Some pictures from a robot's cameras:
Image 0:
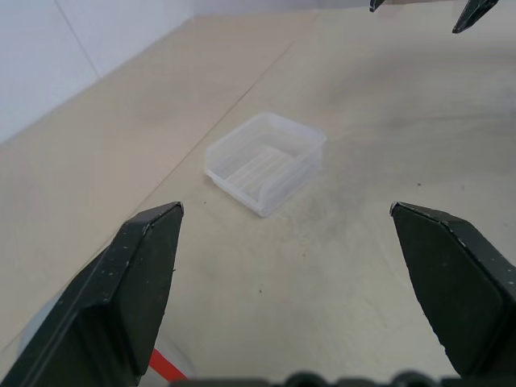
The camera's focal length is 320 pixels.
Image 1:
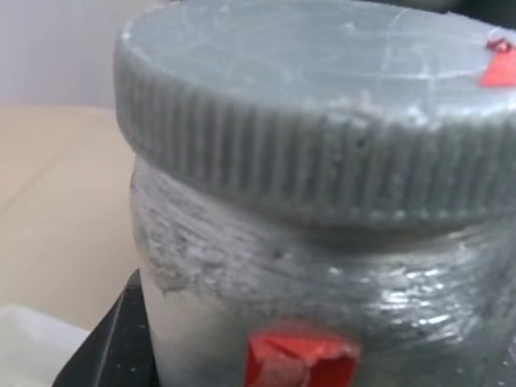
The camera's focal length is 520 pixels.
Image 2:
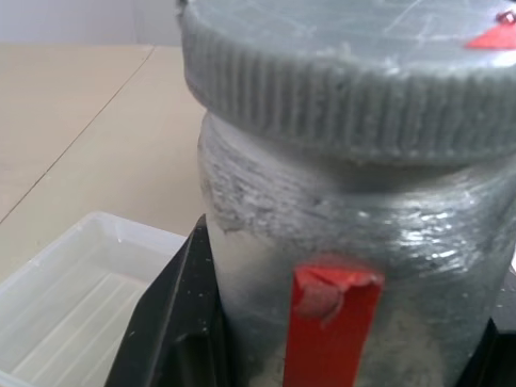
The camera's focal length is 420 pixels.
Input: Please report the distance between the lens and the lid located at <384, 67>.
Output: 4.6 centimetres.
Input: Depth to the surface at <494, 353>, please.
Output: 5.9 centimetres.
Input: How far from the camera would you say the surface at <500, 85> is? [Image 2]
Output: 4.6 centimetres.
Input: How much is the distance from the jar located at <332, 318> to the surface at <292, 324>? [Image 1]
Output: 0.4 centimetres.
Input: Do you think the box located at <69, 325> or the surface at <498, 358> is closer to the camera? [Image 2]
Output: The surface at <498, 358>.
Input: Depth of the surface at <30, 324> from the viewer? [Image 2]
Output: 25.5 centimetres.
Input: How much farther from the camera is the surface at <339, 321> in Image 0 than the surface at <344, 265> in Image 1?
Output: 17.8 centimetres.
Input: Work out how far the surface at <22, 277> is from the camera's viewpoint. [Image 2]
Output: 25.2 centimetres.
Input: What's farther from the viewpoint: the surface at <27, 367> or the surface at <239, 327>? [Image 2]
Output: The surface at <27, 367>.
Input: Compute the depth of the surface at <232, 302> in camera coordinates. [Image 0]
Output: 25.5 centimetres.
